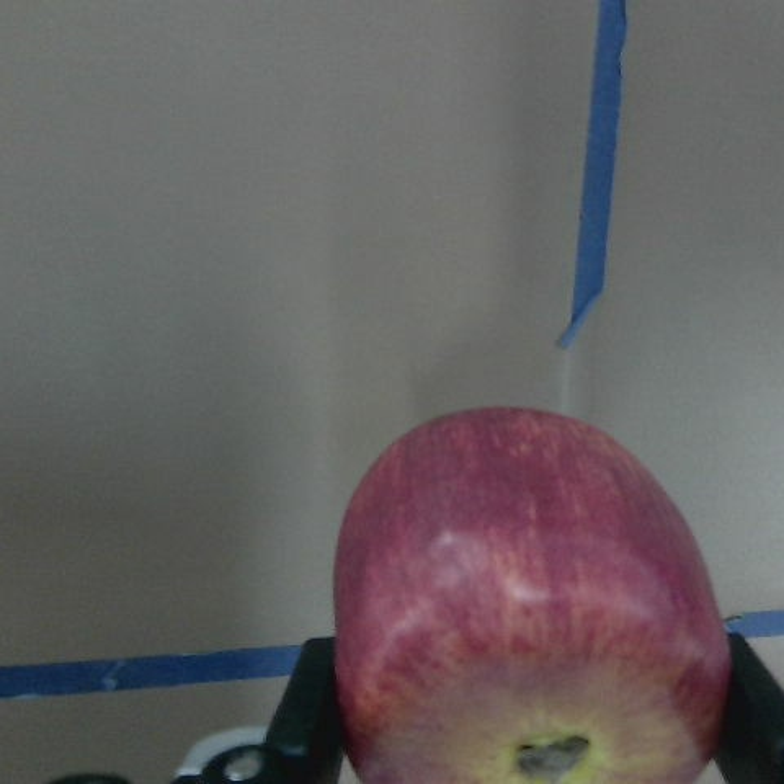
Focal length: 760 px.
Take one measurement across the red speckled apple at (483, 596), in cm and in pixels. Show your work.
Physical size ~ 6.9 cm
Edges: (335, 596), (712, 596)
Size in pixels = 712 - 335 = 377 px
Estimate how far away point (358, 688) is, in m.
0.128
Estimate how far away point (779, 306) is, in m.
0.258
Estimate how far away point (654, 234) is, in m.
0.243
